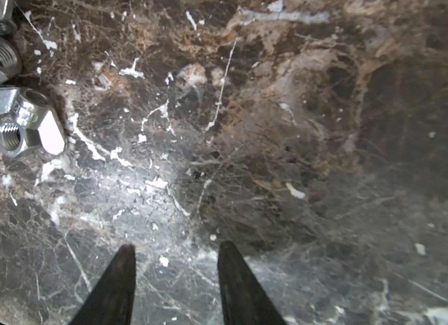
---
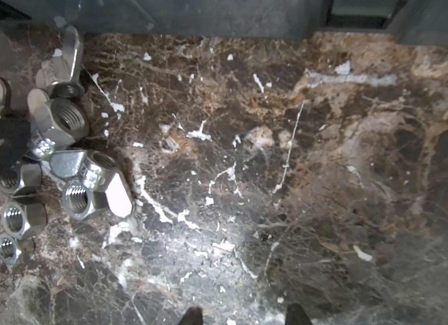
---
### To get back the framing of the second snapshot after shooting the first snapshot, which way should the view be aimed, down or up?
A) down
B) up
B)

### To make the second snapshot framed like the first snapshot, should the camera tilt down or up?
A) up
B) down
B)

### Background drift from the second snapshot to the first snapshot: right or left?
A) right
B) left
B)

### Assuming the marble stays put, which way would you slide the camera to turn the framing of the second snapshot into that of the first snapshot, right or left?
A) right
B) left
A)

